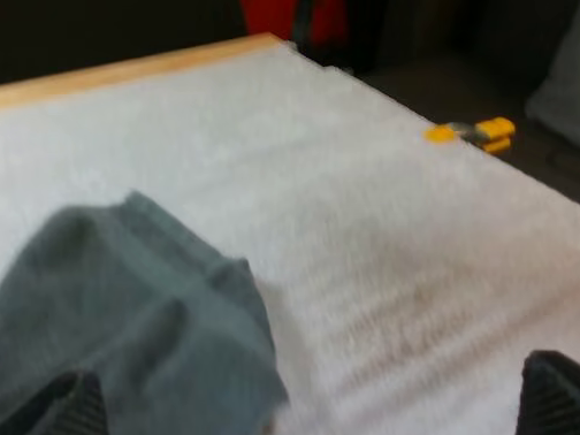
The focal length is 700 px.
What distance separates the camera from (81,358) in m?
0.483

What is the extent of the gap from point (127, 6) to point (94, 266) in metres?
1.052

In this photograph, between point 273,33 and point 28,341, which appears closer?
point 28,341

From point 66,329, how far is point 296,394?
0.564 feet

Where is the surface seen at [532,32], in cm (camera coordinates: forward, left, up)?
(153.1, -52.0, 39.6)

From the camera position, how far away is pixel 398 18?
1694mm

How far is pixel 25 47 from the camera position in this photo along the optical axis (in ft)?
4.443

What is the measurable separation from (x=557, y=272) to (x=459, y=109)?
2.846 ft

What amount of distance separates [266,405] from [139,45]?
1.237m

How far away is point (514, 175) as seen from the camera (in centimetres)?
75.5

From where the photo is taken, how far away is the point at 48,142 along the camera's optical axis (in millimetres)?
707

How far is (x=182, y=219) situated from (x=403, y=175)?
24.1 cm

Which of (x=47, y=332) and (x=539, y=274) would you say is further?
(x=539, y=274)

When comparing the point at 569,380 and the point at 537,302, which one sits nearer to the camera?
the point at 569,380

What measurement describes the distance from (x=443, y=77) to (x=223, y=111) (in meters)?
0.893

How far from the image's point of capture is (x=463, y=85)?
60.91 inches

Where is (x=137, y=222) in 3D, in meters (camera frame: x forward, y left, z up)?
(0.615, 0.134, -0.005)

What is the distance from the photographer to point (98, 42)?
1.466m

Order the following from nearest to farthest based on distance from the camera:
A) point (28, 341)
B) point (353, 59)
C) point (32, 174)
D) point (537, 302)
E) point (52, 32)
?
point (28, 341)
point (537, 302)
point (32, 174)
point (52, 32)
point (353, 59)

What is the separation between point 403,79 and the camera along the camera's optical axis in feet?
5.051

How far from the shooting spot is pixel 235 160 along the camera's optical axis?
717 millimetres

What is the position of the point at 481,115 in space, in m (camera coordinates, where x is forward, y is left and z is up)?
(1.432, -0.387, 0.206)

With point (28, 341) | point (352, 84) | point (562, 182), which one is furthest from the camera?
point (562, 182)
